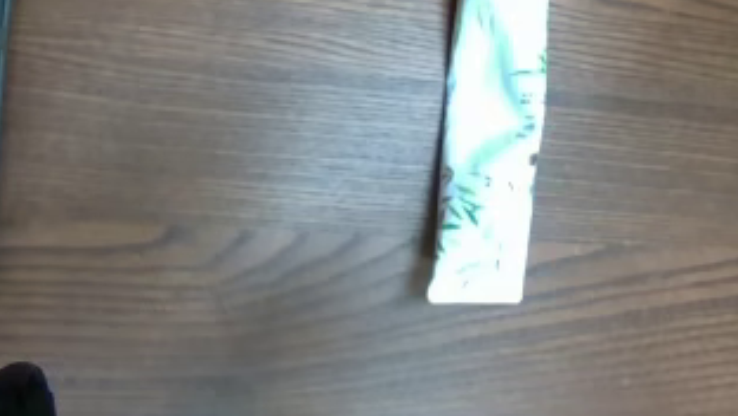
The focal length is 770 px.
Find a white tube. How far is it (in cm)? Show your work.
Location: (497, 67)
Opposite edges: (445, 110), (544, 119)
Size in pixels = sqrt((544 - 445)^2 + (119 - 110)^2) = 99 px
True size: about 5.8 cm
Distance = focal length * true size / size in pixels = 770 * 5.8 / 99 = 45.1 cm
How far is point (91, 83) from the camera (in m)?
0.411
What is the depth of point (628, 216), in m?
0.473
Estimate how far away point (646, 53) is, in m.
0.482
